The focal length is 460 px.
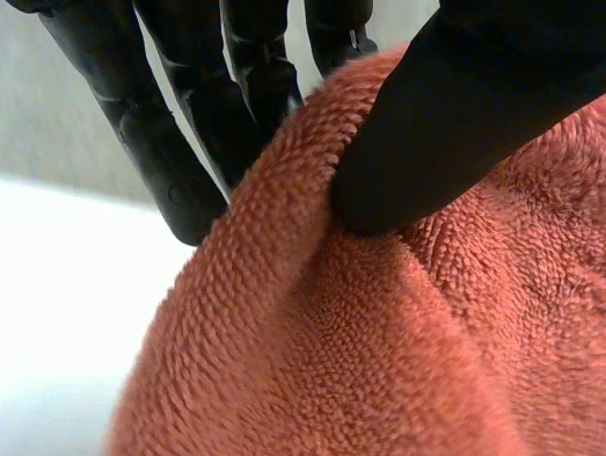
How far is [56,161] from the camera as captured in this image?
64.9cm

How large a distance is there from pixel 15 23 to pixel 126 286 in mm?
391

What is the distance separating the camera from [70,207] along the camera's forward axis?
2.008ft

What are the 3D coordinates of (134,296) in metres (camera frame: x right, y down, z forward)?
(-0.164, 0.067, 0.450)

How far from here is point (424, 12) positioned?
0.67 m

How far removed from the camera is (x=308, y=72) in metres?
0.67

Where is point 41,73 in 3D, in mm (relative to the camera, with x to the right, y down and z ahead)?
(-345, -204, 614)

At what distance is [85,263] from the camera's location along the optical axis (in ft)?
1.58

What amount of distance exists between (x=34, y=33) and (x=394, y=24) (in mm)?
487

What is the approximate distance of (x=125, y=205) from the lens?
0.67 metres

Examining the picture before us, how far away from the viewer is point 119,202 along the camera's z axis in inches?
26.64

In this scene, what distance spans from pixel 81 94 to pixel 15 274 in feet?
0.99

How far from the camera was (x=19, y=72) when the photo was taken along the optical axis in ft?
2.00

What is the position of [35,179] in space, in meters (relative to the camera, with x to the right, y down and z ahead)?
(-0.375, -0.068, 0.651)

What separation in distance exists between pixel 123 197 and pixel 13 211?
150mm

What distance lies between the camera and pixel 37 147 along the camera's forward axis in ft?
2.10

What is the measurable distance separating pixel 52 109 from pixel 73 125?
0.104 ft
